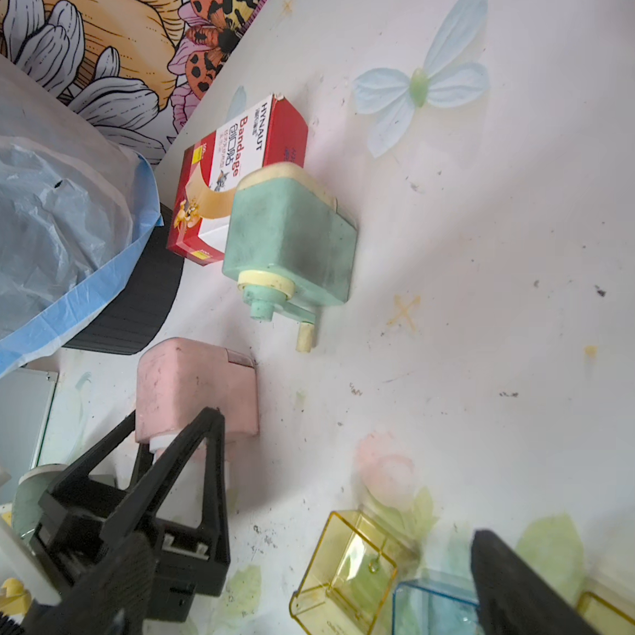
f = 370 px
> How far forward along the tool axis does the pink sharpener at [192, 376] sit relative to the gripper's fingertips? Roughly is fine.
approximately 6 inches
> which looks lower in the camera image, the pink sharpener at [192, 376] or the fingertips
the fingertips
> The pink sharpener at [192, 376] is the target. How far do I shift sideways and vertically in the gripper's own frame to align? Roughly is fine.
left by 3 inches and down by 2 inches
